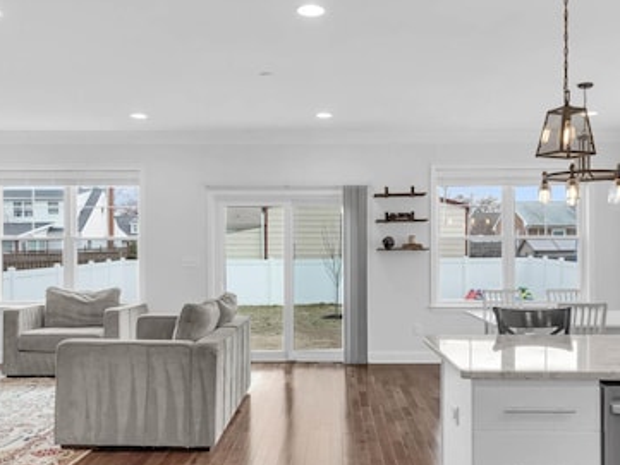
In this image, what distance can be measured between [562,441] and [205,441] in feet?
8.40

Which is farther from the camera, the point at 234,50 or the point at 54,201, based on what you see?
the point at 54,201

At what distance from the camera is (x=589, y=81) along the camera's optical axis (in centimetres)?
524

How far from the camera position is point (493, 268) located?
24.4ft

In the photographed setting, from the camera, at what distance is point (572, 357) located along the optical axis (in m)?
2.39

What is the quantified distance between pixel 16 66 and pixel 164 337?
102 inches

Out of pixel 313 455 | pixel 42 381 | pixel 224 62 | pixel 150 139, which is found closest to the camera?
pixel 313 455

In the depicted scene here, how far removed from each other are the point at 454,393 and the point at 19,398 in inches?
176

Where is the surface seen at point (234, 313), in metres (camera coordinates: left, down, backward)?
(0.65, 0.70, -5.54)

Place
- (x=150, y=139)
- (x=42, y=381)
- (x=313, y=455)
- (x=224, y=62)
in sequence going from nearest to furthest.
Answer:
1. (x=313, y=455)
2. (x=224, y=62)
3. (x=42, y=381)
4. (x=150, y=139)

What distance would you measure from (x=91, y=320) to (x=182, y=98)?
2677 millimetres

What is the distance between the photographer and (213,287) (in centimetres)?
753

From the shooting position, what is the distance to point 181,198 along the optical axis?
24.7 ft

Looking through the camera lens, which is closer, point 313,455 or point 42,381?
point 313,455

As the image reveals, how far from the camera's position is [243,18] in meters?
3.90

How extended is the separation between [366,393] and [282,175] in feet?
9.28

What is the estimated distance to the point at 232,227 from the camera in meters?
7.67

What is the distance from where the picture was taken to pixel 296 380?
6519 millimetres

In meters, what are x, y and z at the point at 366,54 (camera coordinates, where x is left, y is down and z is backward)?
(-0.40, -1.26, -4.56)

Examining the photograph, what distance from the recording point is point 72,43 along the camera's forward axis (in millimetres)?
4412

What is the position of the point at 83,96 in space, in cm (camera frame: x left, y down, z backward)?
(203, -121, -589)

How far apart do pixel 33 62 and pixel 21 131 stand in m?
2.97

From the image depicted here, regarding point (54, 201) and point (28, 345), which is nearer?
point (28, 345)
